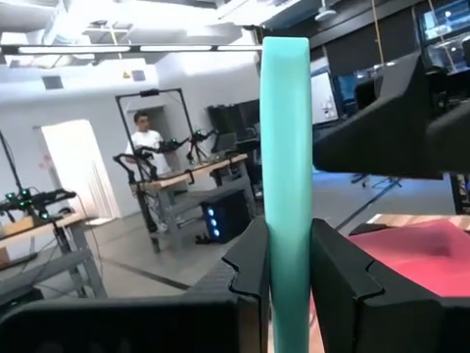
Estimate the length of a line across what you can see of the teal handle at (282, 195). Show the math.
True size ≈ 1.4 cm
Endpoints: (264, 195), (310, 195)
Size in the image = 310 - 264 = 46 px
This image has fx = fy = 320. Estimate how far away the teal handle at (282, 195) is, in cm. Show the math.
Depth = focal length × true size / size in the image = 320 × 1.4 / 46 = 9.7 cm
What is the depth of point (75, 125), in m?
4.37
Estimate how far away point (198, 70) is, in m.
5.18
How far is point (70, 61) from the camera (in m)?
4.39
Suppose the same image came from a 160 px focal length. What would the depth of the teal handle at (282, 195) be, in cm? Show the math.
Depth = focal length × true size / size in the image = 160 × 1.4 / 46 = 4.9 cm
